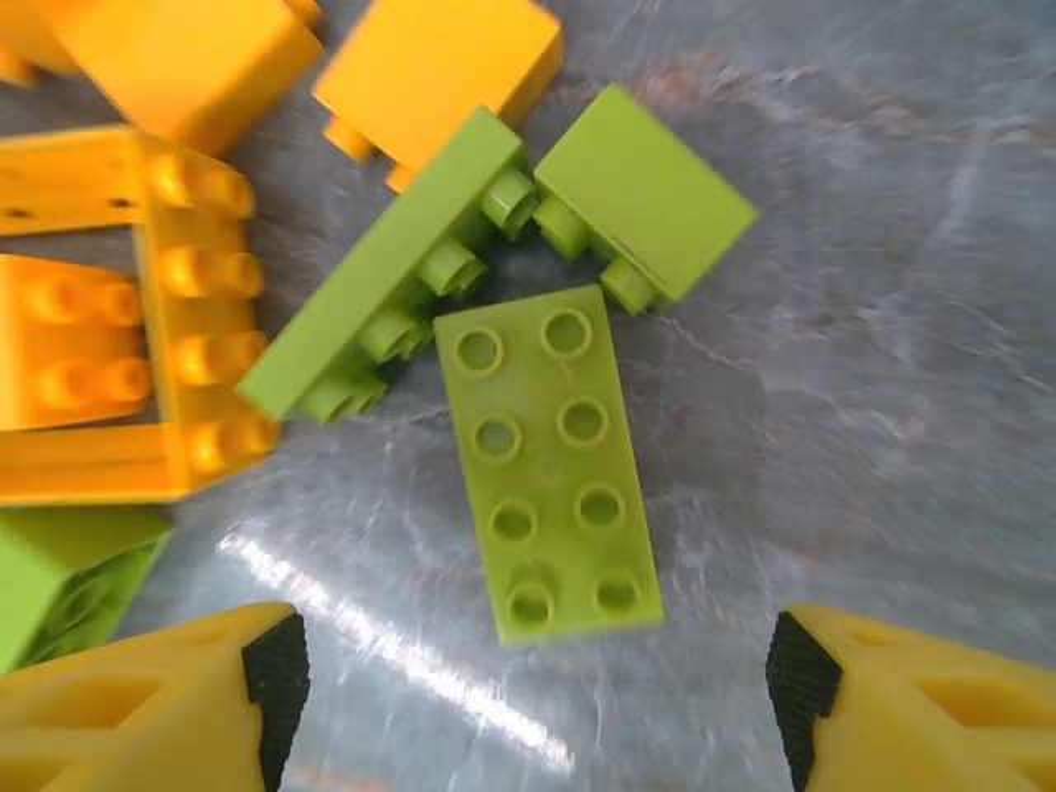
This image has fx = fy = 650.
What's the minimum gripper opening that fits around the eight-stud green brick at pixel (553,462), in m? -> 0.031 metres
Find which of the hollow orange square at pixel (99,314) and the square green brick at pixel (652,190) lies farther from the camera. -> the hollow orange square
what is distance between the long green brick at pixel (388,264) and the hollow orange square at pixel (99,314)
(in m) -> 0.066 metres
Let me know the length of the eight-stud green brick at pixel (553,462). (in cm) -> 6.3 centimetres
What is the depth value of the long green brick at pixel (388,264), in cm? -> 10.7 centimetres
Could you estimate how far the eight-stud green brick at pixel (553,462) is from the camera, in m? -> 0.117 metres
